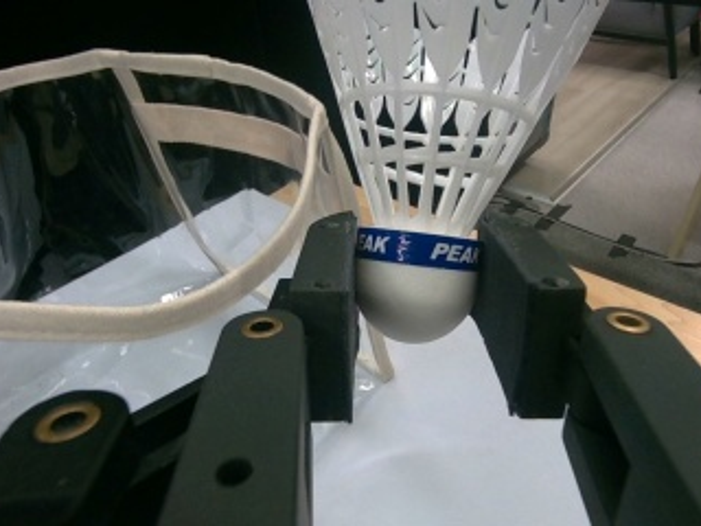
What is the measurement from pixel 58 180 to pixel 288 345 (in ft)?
1.13

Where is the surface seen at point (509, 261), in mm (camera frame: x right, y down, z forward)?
(30, 0, 88)

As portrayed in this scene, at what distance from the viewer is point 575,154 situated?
2.02 m

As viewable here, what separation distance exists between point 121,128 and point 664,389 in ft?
1.18

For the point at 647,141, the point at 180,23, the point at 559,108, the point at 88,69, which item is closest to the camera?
the point at 88,69

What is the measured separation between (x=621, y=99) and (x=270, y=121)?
2736mm

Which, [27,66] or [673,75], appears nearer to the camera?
[27,66]

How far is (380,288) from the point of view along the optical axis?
4.12 inches

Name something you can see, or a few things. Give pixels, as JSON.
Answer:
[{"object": "clear bag", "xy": [84, 220]}, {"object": "white shuttlecock", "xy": [434, 165]}]

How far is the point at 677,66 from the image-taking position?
272.5cm

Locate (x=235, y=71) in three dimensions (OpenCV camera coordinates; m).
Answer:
(-0.064, -0.107, 0.270)

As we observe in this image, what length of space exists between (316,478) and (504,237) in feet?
0.81

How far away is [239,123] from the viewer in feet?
1.01

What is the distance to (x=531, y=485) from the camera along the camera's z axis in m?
0.27

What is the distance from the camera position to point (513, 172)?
76.51 inches

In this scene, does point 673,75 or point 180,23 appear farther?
point 673,75

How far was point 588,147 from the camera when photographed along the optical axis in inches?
81.19

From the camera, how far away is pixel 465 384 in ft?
1.09
